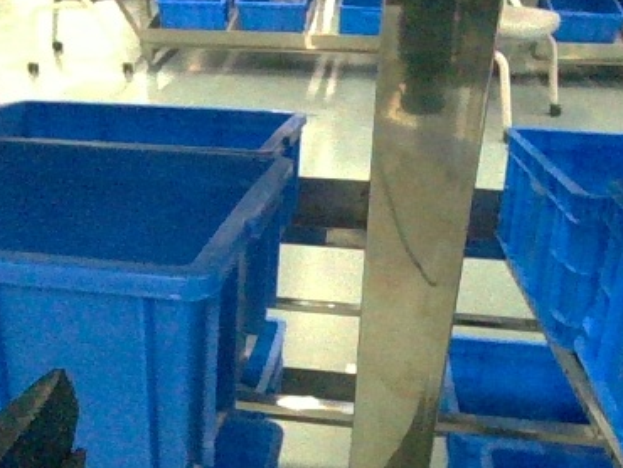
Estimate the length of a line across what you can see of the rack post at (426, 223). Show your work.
Actual size: about 3.8 cm
Endpoints: (367, 214), (465, 230)
Apparent size = sqrt((465 - 367)^2 + (230 - 214)^2) = 99 px
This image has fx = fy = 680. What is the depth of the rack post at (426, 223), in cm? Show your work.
Depth = focal length * actual size / apparent size = 680 * 3.8 / 99 = 26.1 cm
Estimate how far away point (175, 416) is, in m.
0.431
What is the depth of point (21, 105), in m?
1.088
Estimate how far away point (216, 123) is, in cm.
105.1
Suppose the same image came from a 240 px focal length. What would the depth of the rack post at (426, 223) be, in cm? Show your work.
Depth = focal length * actual size / apparent size = 240 * 3.8 / 99 = 9.2 cm
